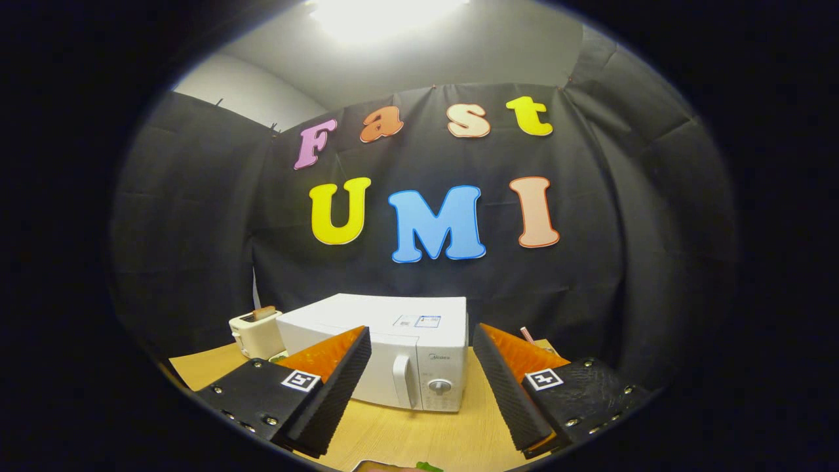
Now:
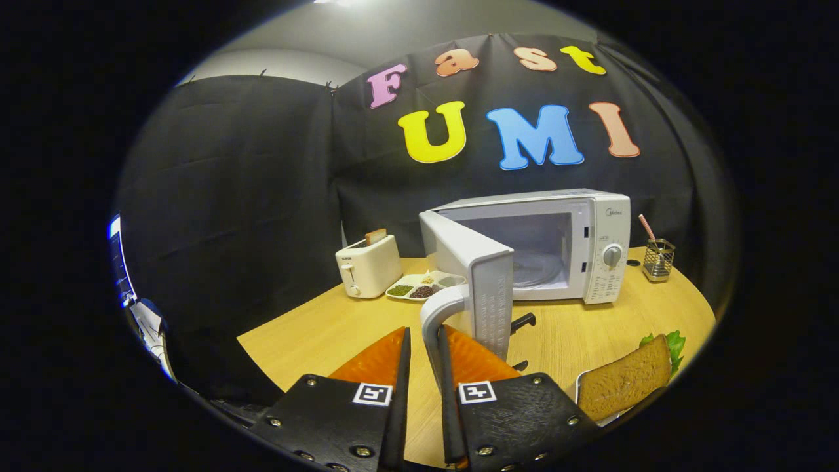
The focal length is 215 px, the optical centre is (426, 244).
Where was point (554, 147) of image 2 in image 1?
[452, 239]
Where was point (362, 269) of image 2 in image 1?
[247, 339]
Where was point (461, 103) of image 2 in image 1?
[368, 181]
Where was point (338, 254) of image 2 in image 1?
[230, 322]
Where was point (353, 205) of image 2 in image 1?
[263, 268]
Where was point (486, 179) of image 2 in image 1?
[379, 269]
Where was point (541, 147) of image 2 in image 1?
[438, 238]
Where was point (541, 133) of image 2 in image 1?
[442, 222]
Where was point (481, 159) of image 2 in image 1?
[376, 247]
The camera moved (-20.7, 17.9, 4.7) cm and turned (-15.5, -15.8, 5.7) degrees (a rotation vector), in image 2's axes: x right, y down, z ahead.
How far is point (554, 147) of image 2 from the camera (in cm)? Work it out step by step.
Match in image 1: (452, 239)
Lens distortion: too large to triangulate
Estimated depth ~ 62.6 cm
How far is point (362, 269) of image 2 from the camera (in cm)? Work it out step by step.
Match in image 1: (247, 339)
Lens distortion: too large to triangulate
Estimated depth ~ 58.6 cm
